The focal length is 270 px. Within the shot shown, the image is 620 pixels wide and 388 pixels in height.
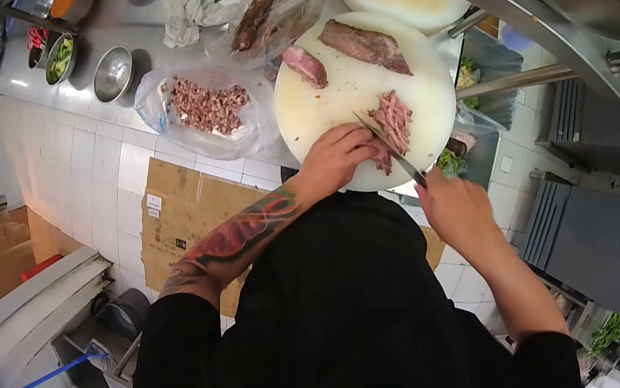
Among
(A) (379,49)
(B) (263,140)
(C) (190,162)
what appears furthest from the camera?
(C) (190,162)

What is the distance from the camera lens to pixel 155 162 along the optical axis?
140.9 centimetres

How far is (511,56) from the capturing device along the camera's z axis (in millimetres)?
750

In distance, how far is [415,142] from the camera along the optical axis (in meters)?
0.492

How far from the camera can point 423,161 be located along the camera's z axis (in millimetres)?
502

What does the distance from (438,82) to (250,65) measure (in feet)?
1.230

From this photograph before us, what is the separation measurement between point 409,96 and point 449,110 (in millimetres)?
91

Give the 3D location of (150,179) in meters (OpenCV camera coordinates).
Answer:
(-0.959, -0.066, 1.423)

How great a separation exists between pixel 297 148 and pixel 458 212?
31.3 centimetres

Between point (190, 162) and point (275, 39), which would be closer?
point (275, 39)

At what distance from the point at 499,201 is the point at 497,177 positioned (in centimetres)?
17.5

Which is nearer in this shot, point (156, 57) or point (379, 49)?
point (379, 49)

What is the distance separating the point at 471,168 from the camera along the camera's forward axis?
0.923 m

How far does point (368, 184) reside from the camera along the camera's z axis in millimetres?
520

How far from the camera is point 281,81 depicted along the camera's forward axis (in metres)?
0.488

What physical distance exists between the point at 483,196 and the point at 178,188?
4.945ft

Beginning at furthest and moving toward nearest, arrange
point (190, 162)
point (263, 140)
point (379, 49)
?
point (190, 162)
point (263, 140)
point (379, 49)

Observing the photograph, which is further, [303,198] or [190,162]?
[190,162]

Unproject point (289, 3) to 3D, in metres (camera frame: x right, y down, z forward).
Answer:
(-0.060, -0.410, 0.486)

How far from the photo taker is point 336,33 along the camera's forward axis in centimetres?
42.6

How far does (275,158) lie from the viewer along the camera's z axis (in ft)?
1.994

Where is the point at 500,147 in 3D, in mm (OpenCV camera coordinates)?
(1164, -276, 1353)

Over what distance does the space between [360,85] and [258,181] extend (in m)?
1.028
